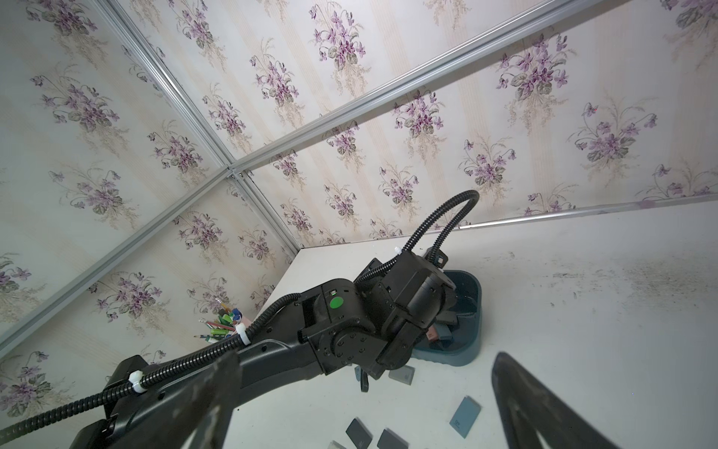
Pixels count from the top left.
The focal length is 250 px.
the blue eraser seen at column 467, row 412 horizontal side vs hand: right
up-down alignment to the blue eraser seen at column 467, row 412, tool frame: 32.3 centimetres down
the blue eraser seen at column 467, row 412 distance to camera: 38.2 centimetres
